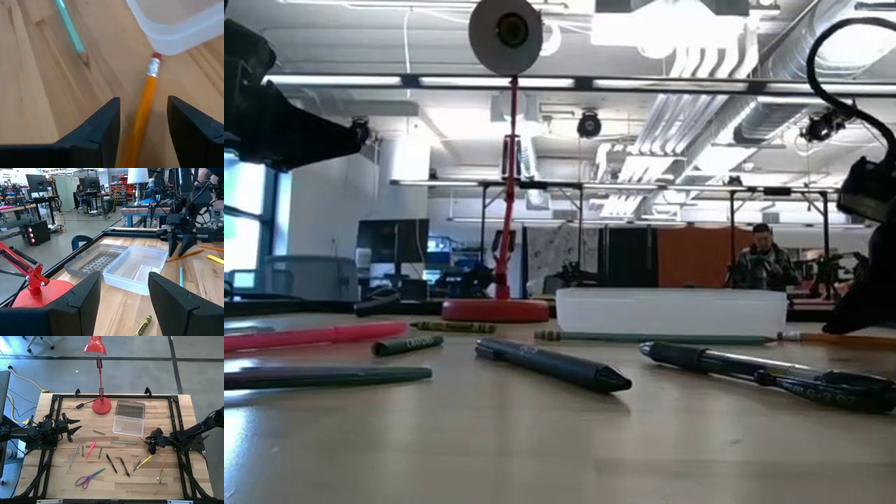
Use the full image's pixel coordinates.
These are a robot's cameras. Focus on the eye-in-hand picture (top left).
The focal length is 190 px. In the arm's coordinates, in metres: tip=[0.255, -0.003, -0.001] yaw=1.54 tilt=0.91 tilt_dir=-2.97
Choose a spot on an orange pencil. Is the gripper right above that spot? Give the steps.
Orange pencil: at (146, 92)
Where the gripper would land: (145, 111)
Gap right in the image ≈ 0.001 m
Gap up in the image ≈ 0.013 m
Image right, in the arm's axes = (cos(yaw), sin(yaw)) = (cos(1.54), sin(1.54)) = (0.031, 1.000)
Image up, in the arm's axes = (-sin(yaw), cos(yaw)) = (-1.000, 0.031)
Move = gap right × image right + gap up × image up = 0.001 × (0.031, 1.000) + 0.013 × (-1.000, 0.031) = (-0.013, 0.001) m
Target = tip + move = (0.255, -0.003) + (-0.013, 0.001) = (0.242, -0.002) m
Distance to move = √((-0.013)² + 0.001²) = 0.013 m
Lined up (within 0.02 m)? 0.013 < 0.02, so yes
